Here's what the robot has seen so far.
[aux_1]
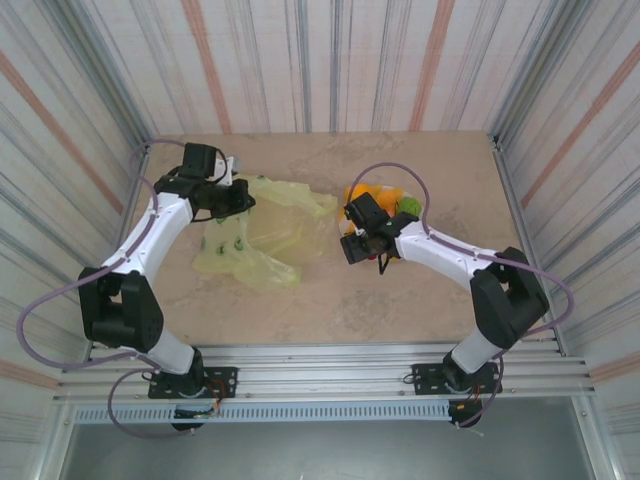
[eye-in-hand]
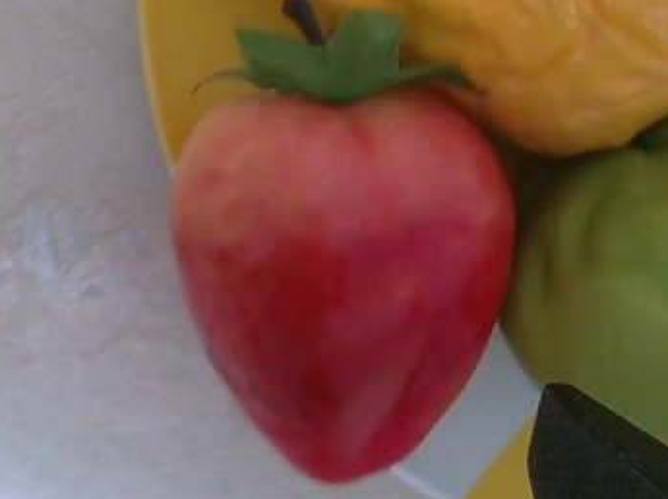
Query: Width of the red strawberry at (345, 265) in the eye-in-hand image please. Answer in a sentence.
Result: Side to side, the width of the red strawberry at (345, 265) in the eye-in-hand image is about 5.5 cm.
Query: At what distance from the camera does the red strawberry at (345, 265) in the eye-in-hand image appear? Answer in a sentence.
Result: From the look of it, the red strawberry at (345, 265) in the eye-in-hand image is 11.4 cm from the camera.
